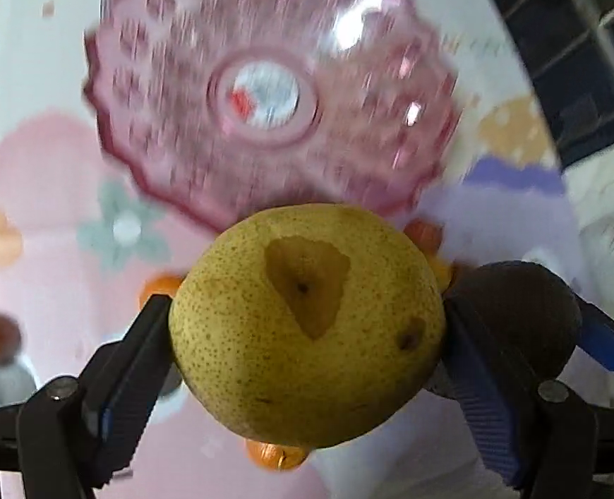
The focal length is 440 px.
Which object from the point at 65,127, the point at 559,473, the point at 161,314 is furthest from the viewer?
the point at 65,127

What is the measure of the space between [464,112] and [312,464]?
0.353m

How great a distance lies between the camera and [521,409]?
0.074 metres

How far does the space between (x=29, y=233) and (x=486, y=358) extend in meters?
0.311

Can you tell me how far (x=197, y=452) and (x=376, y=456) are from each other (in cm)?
13.9

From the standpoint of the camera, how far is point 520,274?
0.502 ft

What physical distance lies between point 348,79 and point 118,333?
11.00 inches

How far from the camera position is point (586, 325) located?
0.158 meters

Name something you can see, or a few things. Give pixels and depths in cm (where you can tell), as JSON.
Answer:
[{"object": "cartoon-printed cloth", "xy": [37, 172], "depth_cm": 28.5}, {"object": "scalloped pink glass bowl", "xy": [270, 94]}]

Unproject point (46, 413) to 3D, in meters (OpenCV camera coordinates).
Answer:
(-0.049, 0.033, 0.068)

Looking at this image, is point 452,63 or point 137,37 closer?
point 137,37

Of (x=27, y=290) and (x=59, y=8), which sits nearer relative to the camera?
(x=27, y=290)

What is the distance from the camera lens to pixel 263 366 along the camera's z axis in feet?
0.309

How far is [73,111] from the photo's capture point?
0.300 meters

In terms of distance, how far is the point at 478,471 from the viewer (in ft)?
1.123

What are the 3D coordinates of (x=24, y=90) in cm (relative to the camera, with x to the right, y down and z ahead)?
(-23.8, -12.5, 28.9)

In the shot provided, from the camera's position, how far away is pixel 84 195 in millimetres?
294

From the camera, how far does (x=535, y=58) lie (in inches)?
22.11
